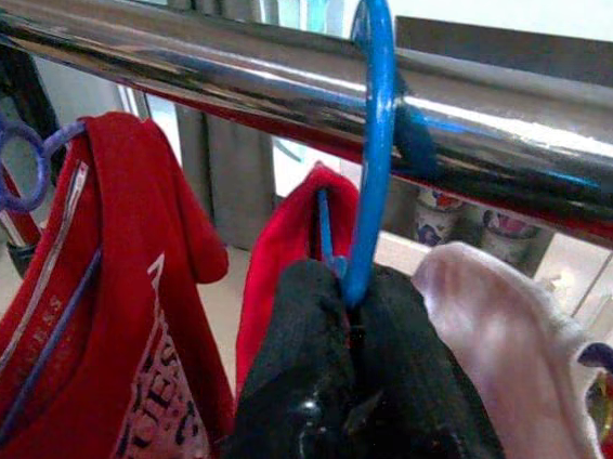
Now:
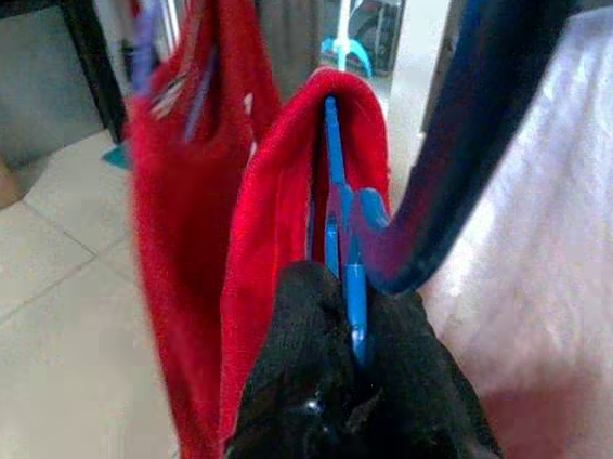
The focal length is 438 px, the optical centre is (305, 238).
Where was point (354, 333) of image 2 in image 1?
moved
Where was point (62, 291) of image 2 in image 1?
hidden
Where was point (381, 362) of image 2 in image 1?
on the gripper
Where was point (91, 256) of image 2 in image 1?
hidden
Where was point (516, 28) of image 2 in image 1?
moved
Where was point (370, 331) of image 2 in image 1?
on the gripper
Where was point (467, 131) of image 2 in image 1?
on the gripper
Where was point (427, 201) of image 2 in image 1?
on the gripper
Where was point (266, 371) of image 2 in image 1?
on the gripper
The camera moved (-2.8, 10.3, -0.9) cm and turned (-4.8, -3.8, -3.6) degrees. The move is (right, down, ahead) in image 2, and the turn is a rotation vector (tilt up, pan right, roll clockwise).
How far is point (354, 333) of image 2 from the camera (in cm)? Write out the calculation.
Same point in image 1: it moved, so can't triangulate
Estimated depth ≈ 7.1 cm
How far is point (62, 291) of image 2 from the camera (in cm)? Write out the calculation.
Same point in image 1: hidden, so can't triangulate
Estimated depth ≈ 103.1 cm
